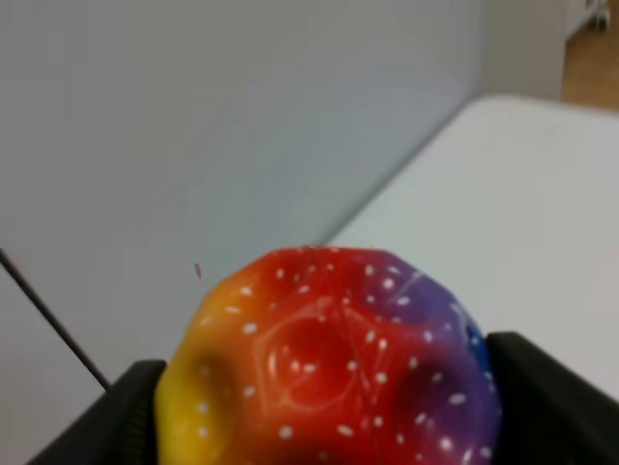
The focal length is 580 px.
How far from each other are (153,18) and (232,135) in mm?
87

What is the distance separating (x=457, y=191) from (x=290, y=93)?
0.170 meters

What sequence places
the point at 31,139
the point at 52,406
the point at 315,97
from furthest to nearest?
the point at 315,97 → the point at 52,406 → the point at 31,139

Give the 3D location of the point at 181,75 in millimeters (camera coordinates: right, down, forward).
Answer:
(-69, -83, 304)

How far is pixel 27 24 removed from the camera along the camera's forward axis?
0.232 metres

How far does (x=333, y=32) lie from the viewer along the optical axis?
0.389 metres

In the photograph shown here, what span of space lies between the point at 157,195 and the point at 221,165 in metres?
0.048

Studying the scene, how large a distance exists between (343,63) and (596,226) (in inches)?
8.24

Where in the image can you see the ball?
(329, 359)

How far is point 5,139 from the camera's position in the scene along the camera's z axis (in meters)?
0.245

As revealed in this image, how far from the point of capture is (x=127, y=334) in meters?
0.331

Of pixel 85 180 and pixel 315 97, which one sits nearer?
pixel 85 180

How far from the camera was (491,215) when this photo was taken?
1.442 feet

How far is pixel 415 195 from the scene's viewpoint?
1.572 feet

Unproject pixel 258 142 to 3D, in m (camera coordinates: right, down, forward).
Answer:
(-0.035, -0.058, 0.368)

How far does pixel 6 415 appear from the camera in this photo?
0.290m

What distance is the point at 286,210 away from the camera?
1.353 feet
